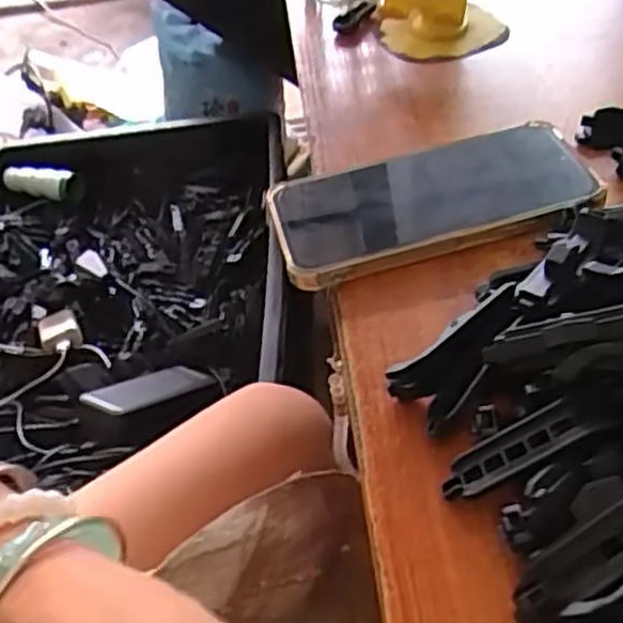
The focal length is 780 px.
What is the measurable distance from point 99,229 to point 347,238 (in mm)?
698

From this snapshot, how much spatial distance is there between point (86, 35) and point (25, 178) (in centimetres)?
126.3

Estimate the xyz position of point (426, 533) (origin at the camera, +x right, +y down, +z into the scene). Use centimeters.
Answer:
(4.2, 8.0, 28.1)

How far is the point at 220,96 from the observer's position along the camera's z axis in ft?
3.892

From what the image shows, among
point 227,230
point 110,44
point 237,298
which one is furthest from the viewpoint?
point 110,44

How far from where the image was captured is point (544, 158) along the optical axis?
1.365 ft

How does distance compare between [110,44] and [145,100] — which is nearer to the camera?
[145,100]

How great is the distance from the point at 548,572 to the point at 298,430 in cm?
25.9

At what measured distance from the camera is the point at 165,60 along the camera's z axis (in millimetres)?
1193

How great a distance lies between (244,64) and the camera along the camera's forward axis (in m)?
1.137

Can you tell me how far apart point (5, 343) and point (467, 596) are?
0.741 m

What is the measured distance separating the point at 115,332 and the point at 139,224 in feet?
0.609

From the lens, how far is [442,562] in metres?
0.273

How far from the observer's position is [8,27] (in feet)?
7.564

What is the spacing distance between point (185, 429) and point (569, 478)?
0.897 feet

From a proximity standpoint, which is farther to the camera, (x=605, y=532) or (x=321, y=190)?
(x=321, y=190)

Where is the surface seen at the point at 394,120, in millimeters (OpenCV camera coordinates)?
(53, -121, 485)

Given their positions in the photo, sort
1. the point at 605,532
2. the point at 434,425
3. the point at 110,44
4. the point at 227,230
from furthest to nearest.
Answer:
the point at 110,44 → the point at 227,230 → the point at 434,425 → the point at 605,532

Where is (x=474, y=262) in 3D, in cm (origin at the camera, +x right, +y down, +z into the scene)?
(8.3, -2.5, 38.8)

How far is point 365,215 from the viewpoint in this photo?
1.331ft

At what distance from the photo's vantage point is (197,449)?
1.588 feet

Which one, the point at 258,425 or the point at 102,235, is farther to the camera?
the point at 102,235

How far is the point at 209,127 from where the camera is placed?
3.538ft
